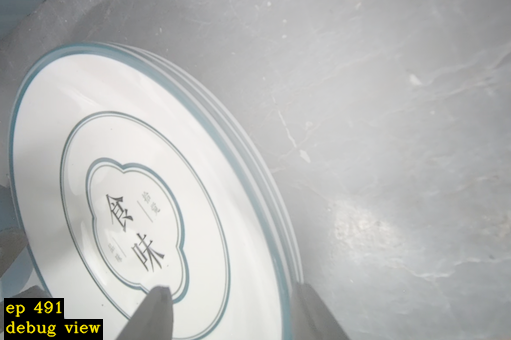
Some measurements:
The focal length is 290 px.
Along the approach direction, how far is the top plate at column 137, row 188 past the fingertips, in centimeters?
6.8 cm
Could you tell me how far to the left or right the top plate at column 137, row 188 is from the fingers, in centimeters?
left by 4.9 cm
